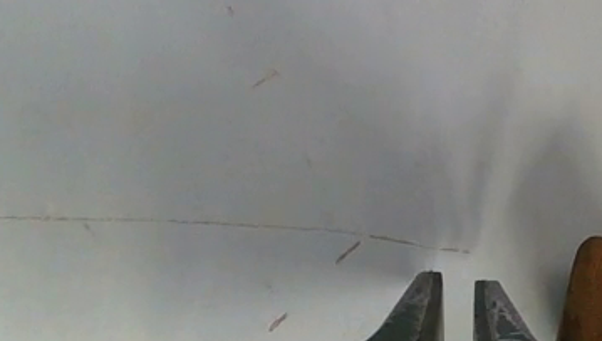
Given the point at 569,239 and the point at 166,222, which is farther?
the point at 569,239

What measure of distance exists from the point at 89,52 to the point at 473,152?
0.253ft

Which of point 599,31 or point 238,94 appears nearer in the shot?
point 238,94

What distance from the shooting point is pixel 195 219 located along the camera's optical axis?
0.140 m

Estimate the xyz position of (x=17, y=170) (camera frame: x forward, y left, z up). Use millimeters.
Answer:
(131, 45, 0)

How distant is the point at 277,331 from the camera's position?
0.147 m

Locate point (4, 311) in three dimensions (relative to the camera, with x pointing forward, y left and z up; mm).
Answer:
(133, 48, -24)

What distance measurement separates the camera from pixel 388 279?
0.500ft

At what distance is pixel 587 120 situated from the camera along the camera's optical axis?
163 millimetres

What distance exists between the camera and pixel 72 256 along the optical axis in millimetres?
135

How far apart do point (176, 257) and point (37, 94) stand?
3.6cm

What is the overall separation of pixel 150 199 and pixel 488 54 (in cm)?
7.5

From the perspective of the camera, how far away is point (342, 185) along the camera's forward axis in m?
0.147

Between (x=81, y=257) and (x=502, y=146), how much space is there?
3.43 inches

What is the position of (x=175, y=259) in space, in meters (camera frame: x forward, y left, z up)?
(0.140, 0.022, -0.016)

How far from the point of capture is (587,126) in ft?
0.536

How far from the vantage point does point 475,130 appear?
15.5 cm

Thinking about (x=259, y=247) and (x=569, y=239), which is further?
(x=569, y=239)

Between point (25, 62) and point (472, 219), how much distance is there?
0.294 feet

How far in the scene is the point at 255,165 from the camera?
14.2 cm
